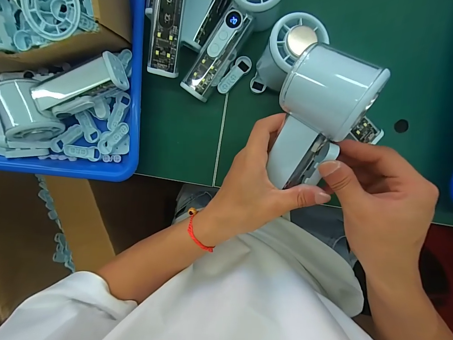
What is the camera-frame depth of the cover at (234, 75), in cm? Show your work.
Edge pixels: (248, 57), (221, 93)
Actual span parallel to the image plane ≈ 5.5 cm
Span in the image = √((248 − 221)² + (93 − 57)²) = 45 px
Focal length ≈ 230 px
Distance from the camera = focal length × actual span ÷ span in the image = 230 × 5.5 ÷ 45 = 28.1 cm
